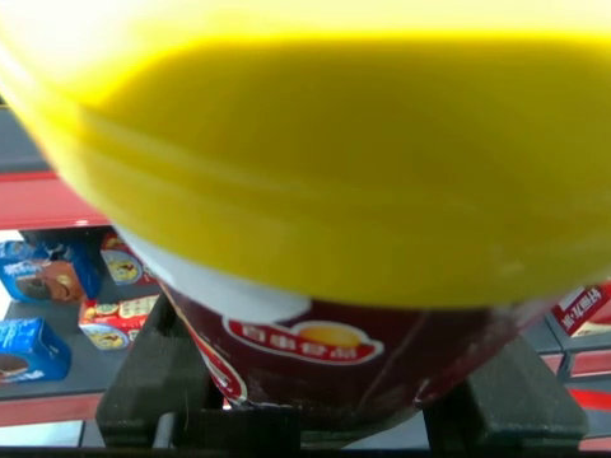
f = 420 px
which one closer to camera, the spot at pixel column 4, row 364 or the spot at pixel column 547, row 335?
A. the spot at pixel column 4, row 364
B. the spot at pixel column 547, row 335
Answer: A
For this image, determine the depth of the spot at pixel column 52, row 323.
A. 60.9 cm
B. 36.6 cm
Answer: A
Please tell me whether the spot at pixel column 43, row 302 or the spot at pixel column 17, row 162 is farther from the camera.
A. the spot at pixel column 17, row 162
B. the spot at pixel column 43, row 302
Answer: B
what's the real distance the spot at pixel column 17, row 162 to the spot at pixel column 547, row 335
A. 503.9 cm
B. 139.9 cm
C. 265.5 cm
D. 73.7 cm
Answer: D
